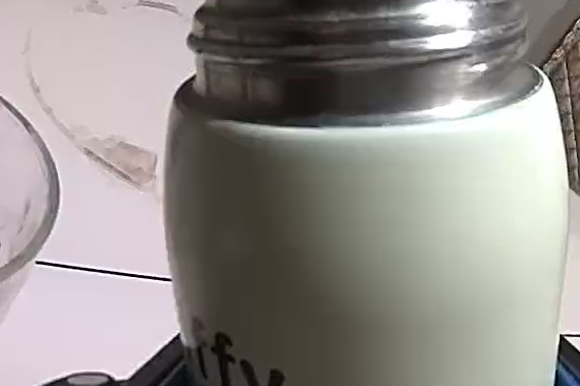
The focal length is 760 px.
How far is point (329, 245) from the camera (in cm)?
9.0
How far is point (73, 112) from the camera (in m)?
0.347
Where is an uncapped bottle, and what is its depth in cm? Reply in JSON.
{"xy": [369, 257], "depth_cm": 9.0}
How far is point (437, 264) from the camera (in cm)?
9.2
